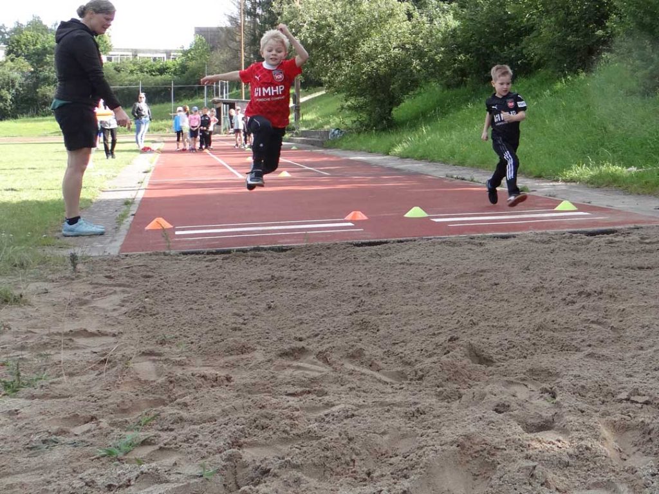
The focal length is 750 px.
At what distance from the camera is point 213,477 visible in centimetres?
251

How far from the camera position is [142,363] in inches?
147

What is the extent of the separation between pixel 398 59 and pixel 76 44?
71.3 feet

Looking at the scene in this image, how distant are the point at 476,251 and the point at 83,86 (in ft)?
13.8

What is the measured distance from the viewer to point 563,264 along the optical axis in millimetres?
5617

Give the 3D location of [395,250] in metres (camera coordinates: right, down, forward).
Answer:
(0.57, 0.03, 6.46)

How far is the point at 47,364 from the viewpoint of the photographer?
3742mm

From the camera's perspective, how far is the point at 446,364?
354 centimetres

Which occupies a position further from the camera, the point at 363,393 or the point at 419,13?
the point at 419,13

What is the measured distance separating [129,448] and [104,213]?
7171 millimetres

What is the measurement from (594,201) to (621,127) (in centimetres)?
555

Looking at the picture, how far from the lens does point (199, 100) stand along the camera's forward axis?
2936 inches

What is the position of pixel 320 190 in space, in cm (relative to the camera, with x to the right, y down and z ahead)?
(-16, -99, 1300)

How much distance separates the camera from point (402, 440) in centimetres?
279

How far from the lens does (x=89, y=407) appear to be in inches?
124

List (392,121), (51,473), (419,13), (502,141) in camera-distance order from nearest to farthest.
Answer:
(51,473) < (502,141) < (392,121) < (419,13)

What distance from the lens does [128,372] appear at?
3.60 meters

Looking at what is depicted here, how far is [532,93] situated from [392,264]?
17.1 m

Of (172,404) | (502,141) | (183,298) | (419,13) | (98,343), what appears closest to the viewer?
(172,404)

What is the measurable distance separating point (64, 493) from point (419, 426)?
130 cm

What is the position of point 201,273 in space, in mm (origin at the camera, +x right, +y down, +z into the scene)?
(-989, 202, 5777)

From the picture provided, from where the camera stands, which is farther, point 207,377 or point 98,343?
point 98,343

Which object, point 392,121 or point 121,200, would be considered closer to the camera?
point 121,200
